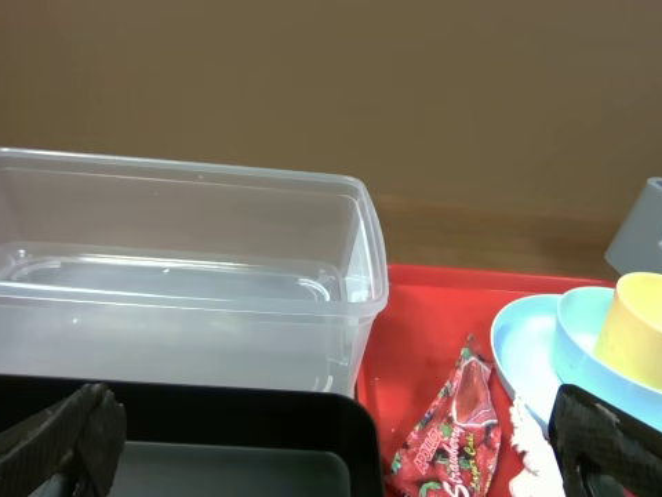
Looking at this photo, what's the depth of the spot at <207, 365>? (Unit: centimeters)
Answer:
It's 26.7 cm away.
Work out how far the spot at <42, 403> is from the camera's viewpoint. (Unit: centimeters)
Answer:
25.2 cm, roughly.
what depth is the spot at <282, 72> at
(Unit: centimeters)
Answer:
53.8 cm or so.
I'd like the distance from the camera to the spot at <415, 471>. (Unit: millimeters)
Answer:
Estimated at 257 mm.
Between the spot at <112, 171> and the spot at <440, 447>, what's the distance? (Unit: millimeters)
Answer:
Close to 326 mm.
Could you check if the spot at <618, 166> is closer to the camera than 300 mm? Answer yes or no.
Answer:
no
